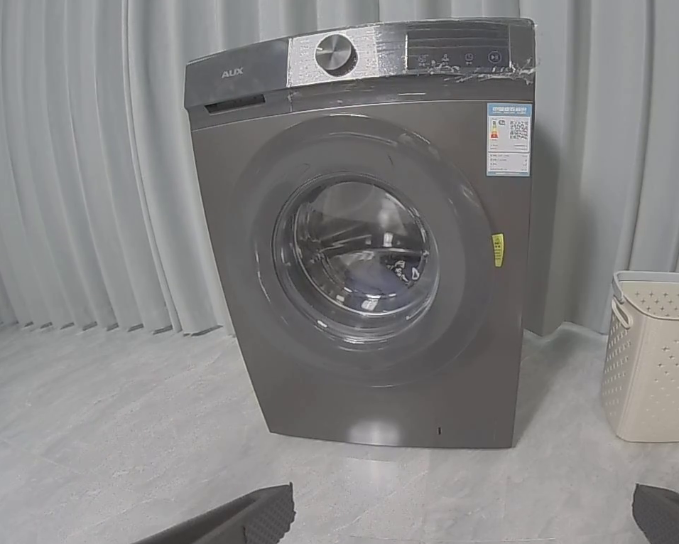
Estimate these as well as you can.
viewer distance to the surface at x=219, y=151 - 66.7 centimeters
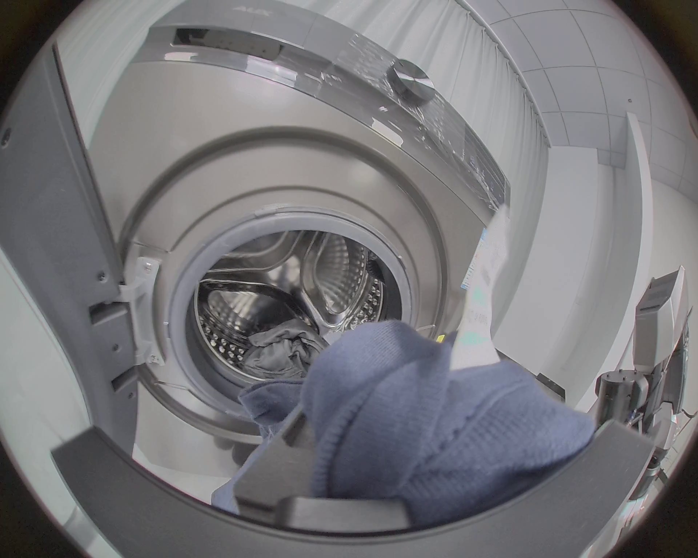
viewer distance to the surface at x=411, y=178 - 18.8 centimeters
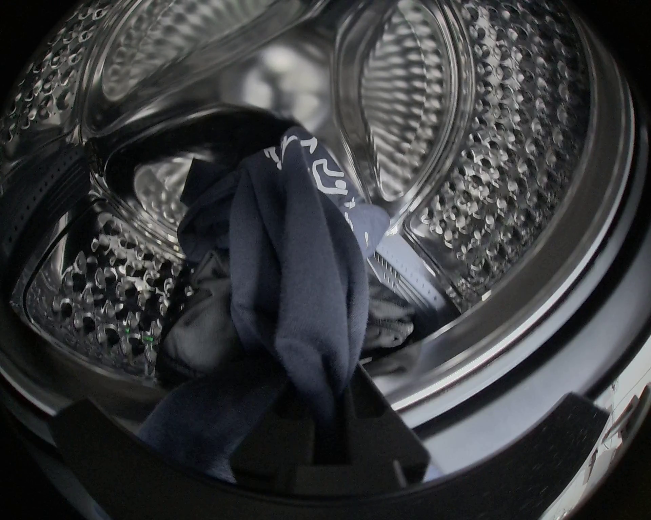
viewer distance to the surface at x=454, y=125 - 18.5 centimeters
